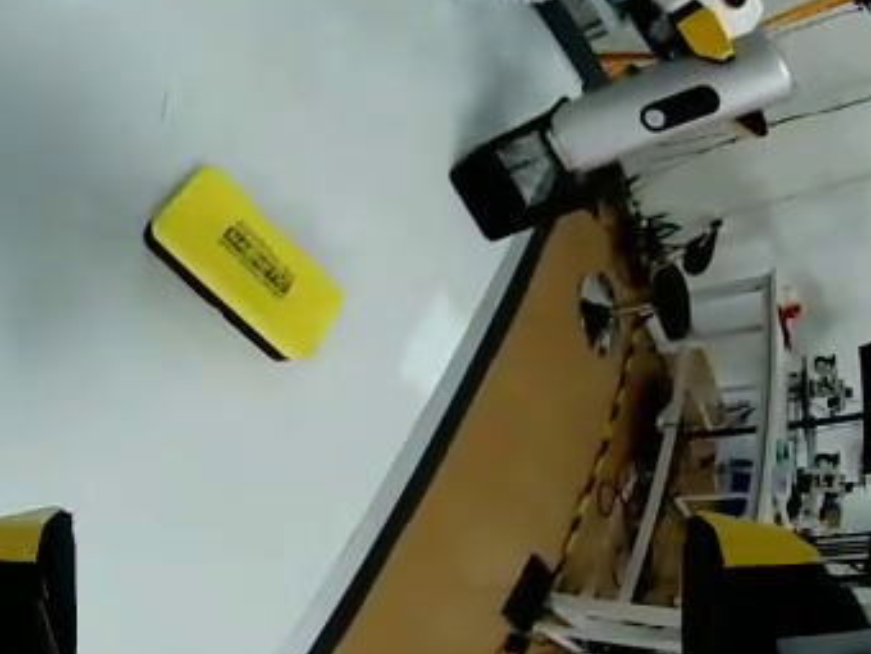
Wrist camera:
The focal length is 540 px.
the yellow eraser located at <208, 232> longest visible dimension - 106 millimetres
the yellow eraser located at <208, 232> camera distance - 261 millimetres
